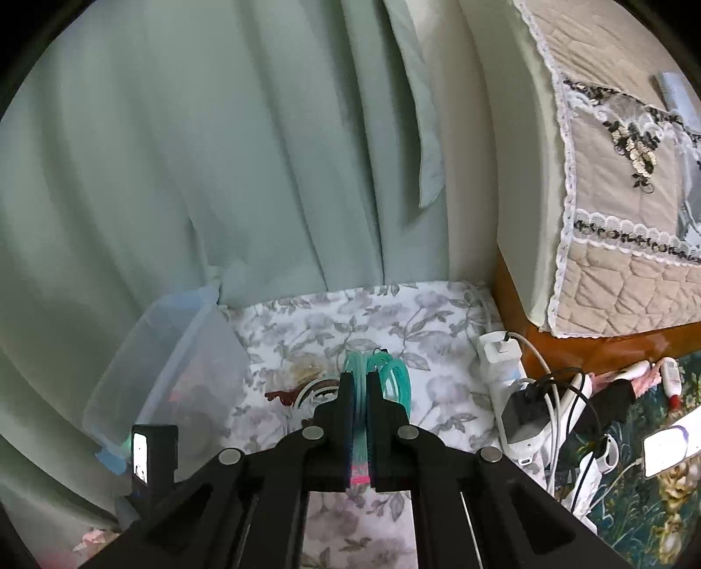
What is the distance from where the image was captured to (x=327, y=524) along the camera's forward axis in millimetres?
240

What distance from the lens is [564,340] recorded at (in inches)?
10.94

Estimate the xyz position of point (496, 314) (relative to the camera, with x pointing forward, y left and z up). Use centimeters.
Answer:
(41.8, -24.3, -1.1)

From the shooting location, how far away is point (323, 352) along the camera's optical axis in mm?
456

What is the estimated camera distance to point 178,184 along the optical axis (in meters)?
0.38

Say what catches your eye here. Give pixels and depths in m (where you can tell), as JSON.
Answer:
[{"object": "translucent container", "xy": [165, 372], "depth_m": 0.268}, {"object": "teal coiled bands", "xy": [386, 376]}]

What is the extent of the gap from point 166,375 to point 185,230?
35.5cm

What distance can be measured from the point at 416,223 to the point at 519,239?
0.18 meters

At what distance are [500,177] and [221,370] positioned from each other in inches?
20.53

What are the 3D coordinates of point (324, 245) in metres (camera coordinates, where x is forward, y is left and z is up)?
(0.465, 0.054, 0.111)

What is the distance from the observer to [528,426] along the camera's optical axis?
0.20 meters

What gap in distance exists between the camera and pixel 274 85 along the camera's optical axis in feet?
0.84

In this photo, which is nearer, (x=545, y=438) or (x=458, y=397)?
(x=545, y=438)

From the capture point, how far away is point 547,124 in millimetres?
154

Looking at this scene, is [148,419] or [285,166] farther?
[285,166]

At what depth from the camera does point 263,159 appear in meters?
0.38

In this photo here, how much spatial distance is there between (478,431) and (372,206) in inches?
14.46

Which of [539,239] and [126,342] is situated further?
[126,342]
